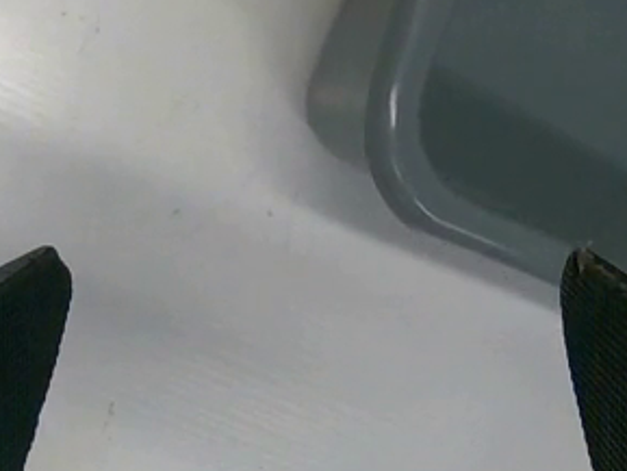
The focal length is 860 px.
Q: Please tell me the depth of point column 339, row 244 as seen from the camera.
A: 47.1cm
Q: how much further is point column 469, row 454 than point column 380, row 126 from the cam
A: 22.0cm
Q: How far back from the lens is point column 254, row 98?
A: 43.7cm
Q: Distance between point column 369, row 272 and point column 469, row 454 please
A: 13.9cm
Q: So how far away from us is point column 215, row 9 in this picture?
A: 42.2cm
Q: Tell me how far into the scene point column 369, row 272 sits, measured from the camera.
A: 48.2cm
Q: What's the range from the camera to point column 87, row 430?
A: 42.7cm
